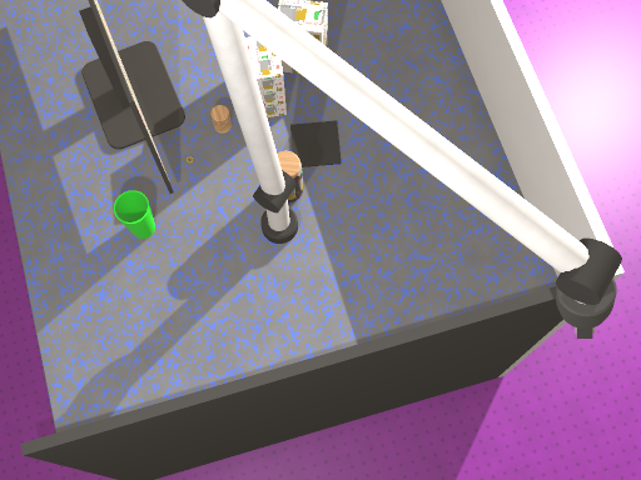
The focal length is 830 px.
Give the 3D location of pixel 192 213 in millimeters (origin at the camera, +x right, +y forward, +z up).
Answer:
(-257, 1643, 54)

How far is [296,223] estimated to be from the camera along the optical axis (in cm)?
159.9

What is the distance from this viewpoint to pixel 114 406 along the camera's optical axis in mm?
1513

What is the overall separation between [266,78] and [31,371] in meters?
1.18

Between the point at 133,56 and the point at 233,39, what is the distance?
79.9cm

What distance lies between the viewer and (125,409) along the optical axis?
1511mm

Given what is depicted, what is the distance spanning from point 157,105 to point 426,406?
3.518 ft

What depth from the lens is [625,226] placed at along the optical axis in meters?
2.38

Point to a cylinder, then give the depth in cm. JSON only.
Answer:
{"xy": [220, 119], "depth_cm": 165.2}

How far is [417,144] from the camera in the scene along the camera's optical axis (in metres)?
0.96

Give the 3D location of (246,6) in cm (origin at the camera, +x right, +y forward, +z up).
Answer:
(-8.4, 93.6, 26.3)

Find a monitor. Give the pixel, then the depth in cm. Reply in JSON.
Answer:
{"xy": [139, 71], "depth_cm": 174.1}

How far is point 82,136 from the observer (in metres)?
1.70

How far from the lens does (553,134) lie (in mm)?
1444

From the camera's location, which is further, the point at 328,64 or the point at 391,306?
the point at 391,306

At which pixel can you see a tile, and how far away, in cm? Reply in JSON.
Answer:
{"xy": [316, 143], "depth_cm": 169.0}

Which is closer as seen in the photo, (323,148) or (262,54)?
(262,54)

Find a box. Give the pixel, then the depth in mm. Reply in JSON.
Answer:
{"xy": [268, 78], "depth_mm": 1569}

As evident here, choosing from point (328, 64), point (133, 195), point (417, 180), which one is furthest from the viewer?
point (417, 180)

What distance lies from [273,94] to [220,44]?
1.980 ft

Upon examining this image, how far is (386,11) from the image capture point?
1.80m
